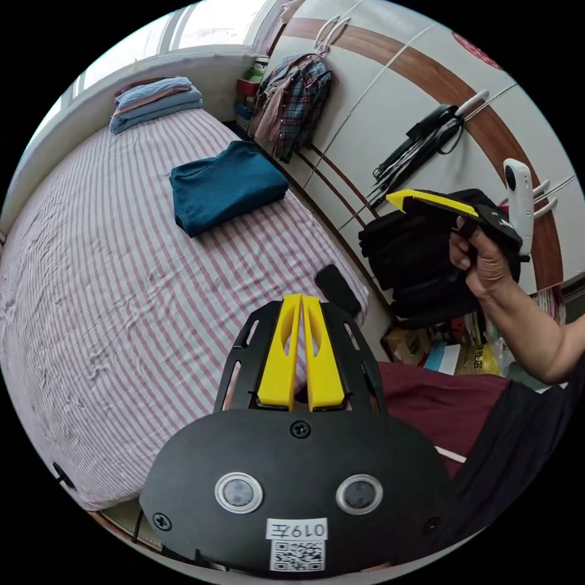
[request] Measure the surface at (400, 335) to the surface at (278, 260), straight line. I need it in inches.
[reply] 42.2 in
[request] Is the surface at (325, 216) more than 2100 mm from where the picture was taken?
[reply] No
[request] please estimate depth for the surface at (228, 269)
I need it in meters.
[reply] 0.388 m
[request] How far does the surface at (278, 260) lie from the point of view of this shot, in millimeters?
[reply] 434 mm
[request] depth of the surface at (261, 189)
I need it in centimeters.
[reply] 39.6 cm
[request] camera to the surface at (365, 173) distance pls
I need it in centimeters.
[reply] 72.8 cm
